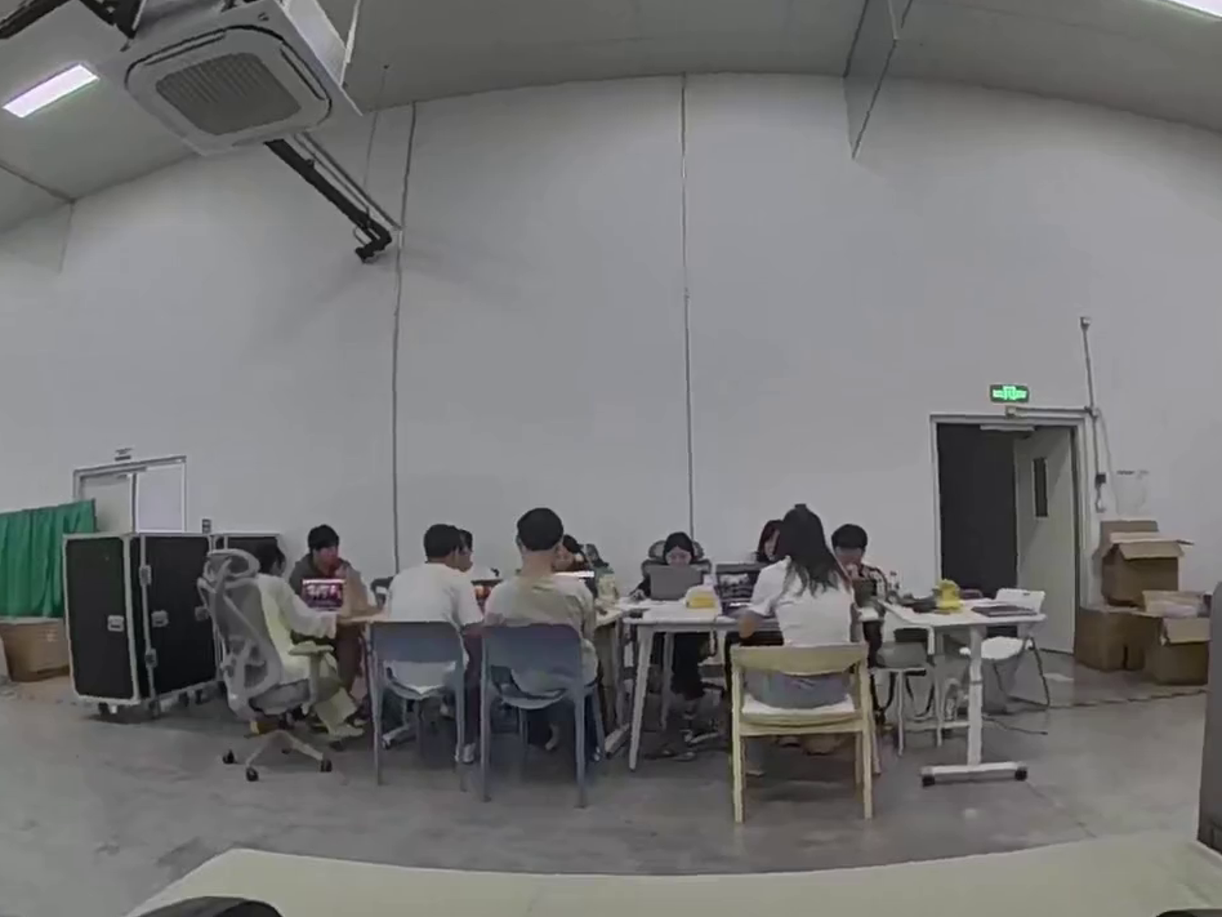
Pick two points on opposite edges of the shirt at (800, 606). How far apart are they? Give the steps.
Physical span ~ 42.7 cm
Opposite edges: (751, 594), (853, 621)
Apparent span = sqrt((853 - 751)**2 + (621 - 594)**2) = 106 px
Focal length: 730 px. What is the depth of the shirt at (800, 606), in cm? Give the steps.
Depth = focal length * physical span / apparent span = 730 * 42.7 / 106 = 294.1 cm
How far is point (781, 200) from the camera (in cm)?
601.7
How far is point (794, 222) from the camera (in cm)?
602.3
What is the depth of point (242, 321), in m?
5.901
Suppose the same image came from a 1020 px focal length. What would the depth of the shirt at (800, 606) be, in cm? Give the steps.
Depth = focal length * physical span / apparent span = 1020 * 42.7 / 106 = 410.9 cm
